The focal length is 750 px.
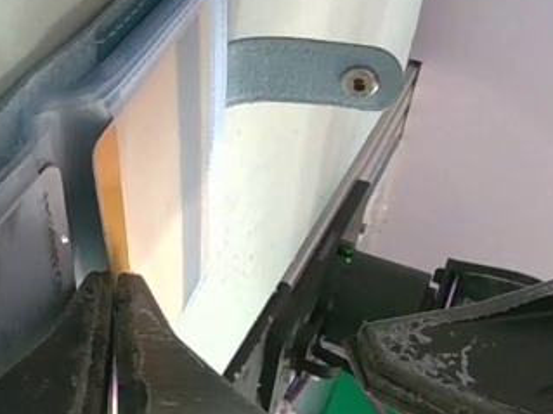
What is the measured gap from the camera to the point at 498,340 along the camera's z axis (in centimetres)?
17.7

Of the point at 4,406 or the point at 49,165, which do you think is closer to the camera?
the point at 4,406

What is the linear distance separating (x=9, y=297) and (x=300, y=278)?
1.097 feet

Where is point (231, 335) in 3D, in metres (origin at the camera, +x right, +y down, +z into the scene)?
(-0.021, 0.057, 0.336)

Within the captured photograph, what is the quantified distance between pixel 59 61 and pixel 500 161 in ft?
2.233

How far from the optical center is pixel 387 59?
0.213 m

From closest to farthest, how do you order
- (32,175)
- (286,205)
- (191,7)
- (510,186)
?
(32,175) < (191,7) < (286,205) < (510,186)

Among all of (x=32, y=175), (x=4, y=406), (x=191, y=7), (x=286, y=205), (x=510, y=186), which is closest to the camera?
(x=4, y=406)

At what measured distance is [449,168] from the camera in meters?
0.780

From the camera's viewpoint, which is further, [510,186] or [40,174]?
[510,186]

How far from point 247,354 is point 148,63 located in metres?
0.255

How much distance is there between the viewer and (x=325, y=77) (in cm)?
21.7

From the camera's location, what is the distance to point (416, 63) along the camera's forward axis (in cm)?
73.6

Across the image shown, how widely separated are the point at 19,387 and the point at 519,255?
0.763 m

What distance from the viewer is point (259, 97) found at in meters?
0.219

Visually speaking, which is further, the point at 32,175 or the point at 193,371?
the point at 32,175

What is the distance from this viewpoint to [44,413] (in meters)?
0.076

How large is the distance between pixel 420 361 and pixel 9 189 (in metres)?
0.098

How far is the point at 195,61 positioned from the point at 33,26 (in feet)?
0.168

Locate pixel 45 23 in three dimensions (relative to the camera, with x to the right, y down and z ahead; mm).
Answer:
(-39, -31, 122)

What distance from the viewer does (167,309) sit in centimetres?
18.7

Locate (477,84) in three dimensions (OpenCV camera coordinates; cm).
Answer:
(17.8, -11.3, 73.2)

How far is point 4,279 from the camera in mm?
115
